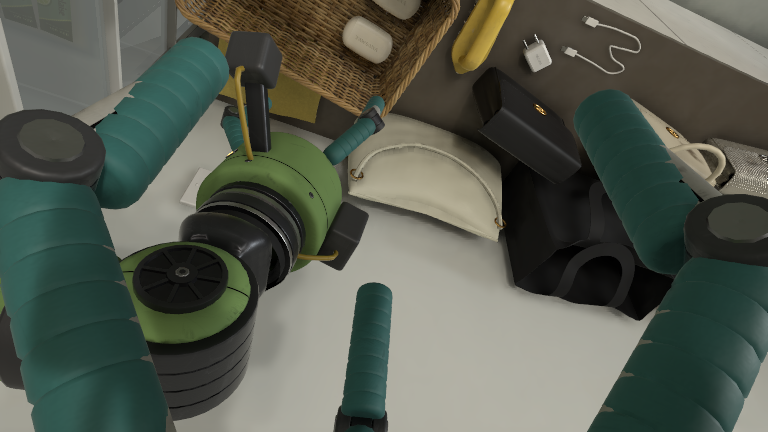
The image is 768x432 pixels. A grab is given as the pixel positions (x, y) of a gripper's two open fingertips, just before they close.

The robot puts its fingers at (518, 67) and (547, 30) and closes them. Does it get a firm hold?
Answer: No

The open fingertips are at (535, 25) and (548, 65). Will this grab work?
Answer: Yes

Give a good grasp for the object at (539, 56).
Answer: [[515, 36], [554, 61]]

